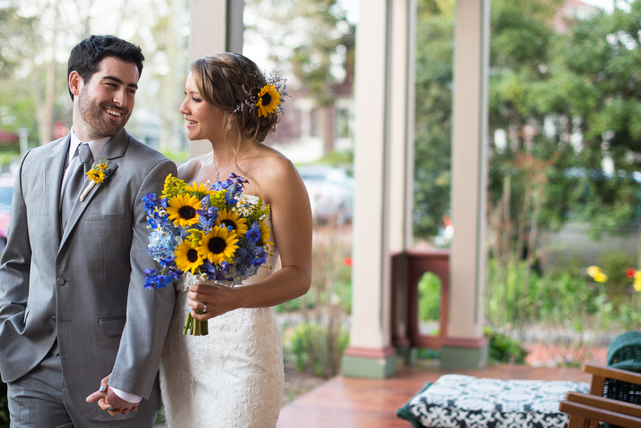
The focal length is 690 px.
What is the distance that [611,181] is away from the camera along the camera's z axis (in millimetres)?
8024

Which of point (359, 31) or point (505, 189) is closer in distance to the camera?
point (359, 31)

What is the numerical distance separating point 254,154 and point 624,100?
6.88 m

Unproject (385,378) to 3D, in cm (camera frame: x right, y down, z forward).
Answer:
(47, 119, 497)

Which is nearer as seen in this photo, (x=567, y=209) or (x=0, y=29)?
(x=0, y=29)

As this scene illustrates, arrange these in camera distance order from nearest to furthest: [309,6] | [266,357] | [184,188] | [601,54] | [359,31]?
1. [184,188]
2. [266,357]
3. [359,31]
4. [601,54]
5. [309,6]

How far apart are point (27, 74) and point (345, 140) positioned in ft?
42.8

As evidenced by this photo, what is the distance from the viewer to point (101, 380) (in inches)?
69.3

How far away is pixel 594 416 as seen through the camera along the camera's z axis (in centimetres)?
226

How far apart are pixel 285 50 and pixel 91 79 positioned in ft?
40.8

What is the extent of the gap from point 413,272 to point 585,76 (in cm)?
402

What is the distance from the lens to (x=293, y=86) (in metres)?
15.3

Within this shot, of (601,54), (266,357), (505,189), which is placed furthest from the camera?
(601,54)

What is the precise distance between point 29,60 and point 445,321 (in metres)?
3.55

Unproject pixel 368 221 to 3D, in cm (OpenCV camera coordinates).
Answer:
(35, 5, 498)

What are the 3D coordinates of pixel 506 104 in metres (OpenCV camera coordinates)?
(2.42, -1.42, 8.92)

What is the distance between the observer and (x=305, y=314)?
17.6 ft

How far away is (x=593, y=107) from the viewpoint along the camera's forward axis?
25.7 feet

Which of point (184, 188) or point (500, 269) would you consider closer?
point (184, 188)

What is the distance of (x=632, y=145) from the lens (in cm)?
802

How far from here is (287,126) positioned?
16439mm

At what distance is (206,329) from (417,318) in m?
3.94

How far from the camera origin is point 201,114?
1854 mm
